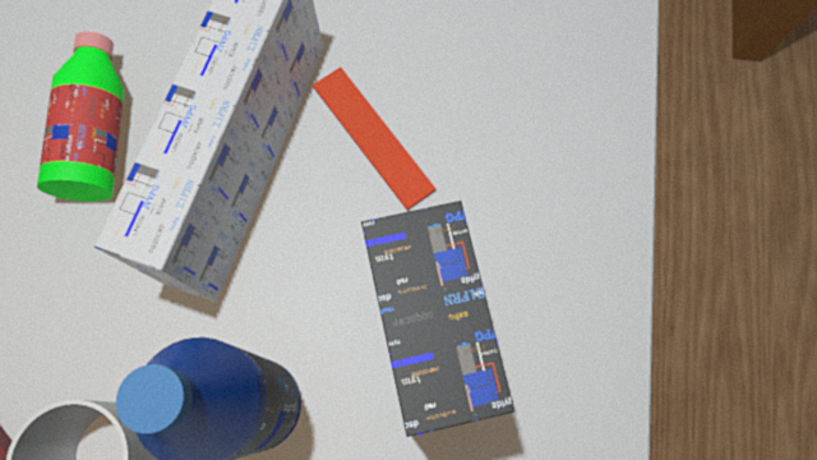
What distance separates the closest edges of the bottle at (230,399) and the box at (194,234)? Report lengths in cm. 5.2 cm
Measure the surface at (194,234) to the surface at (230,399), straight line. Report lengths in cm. 14.1 cm
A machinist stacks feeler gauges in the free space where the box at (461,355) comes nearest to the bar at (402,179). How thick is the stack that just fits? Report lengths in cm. 5.0 cm
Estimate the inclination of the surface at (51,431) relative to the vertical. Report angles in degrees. 1°
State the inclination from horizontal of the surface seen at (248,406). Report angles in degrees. 64°
